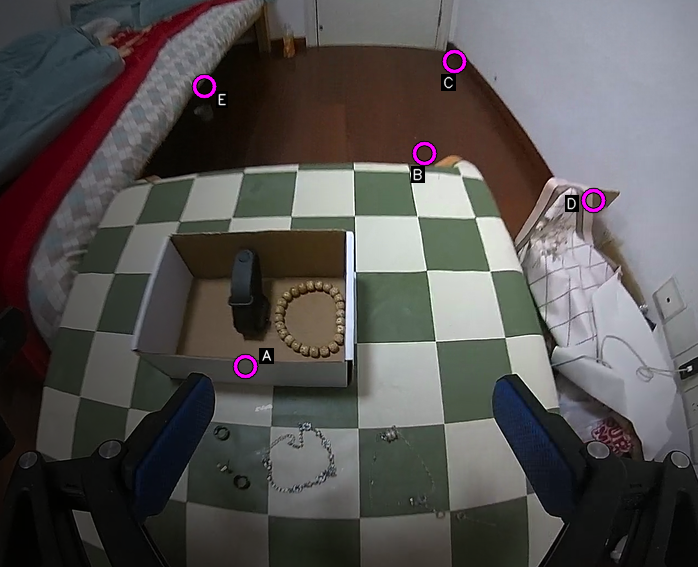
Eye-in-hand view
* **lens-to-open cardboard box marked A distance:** 24.2 cm
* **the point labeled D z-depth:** 64.3 cm
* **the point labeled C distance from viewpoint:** 174.8 cm
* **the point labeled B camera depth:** 117.5 cm
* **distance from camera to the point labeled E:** 152.2 cm
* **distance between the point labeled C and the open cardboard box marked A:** 223.6 cm
